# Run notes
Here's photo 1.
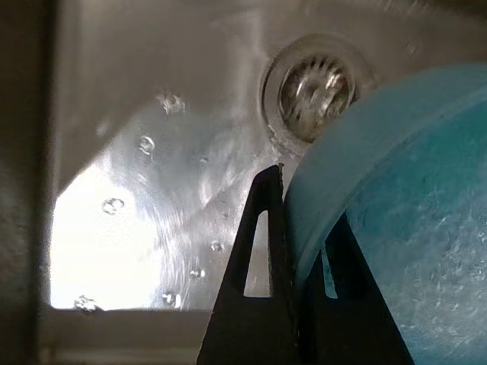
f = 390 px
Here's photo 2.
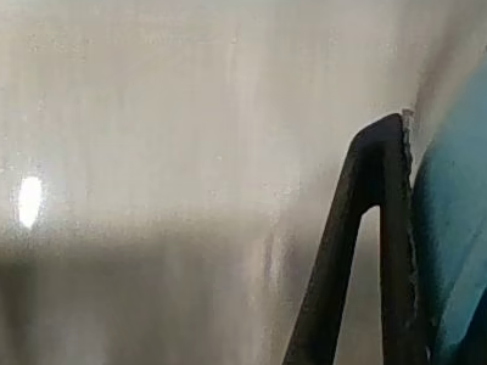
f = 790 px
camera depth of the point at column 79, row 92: 424 millimetres
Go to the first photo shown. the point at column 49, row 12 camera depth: 306 millimetres
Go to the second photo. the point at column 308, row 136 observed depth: 430 millimetres
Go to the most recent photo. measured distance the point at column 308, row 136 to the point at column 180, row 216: 88 millimetres
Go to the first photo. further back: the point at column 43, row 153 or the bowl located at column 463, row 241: The point at column 43, row 153
